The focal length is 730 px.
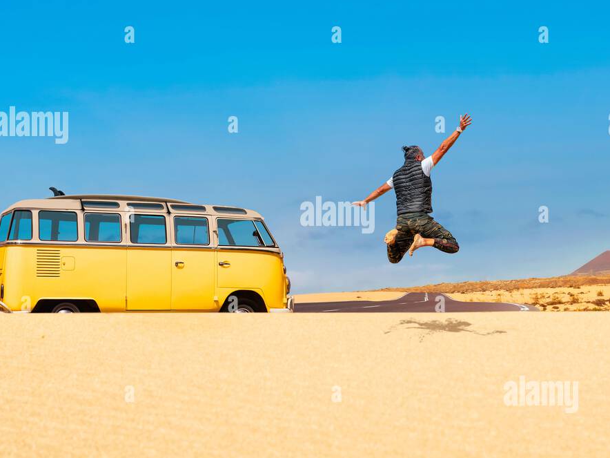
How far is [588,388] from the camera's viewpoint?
11.2 m

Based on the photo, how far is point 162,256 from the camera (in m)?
16.0

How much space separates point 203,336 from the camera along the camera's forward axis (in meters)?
14.0

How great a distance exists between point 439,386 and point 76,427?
17.3ft

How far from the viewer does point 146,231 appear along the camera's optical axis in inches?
642

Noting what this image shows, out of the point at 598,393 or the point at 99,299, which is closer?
the point at 598,393

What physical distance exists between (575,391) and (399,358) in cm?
299

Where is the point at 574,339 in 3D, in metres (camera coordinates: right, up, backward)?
(5.28, -2.16, -14.03)

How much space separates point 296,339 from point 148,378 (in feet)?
10.5

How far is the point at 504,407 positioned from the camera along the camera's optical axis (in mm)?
10184

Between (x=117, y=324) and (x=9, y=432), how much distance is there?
5045 millimetres

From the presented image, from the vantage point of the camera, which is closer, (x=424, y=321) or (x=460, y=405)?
(x=460, y=405)

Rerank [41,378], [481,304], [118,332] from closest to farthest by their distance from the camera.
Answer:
1. [41,378]
2. [118,332]
3. [481,304]

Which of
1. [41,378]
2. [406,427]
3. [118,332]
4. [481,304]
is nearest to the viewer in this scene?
[406,427]

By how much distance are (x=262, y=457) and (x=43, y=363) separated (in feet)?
18.4

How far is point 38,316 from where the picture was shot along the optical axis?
14537 millimetres

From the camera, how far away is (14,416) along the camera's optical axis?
10112 millimetres

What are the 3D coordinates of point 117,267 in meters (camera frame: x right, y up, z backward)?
(-3.99, -0.83, -15.77)

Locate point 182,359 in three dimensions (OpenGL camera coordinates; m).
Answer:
(-2.11, -2.25, -12.63)

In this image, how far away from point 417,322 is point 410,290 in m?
50.3

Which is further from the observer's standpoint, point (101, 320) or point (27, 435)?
point (101, 320)

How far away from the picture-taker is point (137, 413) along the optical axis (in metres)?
10.1

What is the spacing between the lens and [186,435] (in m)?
9.23
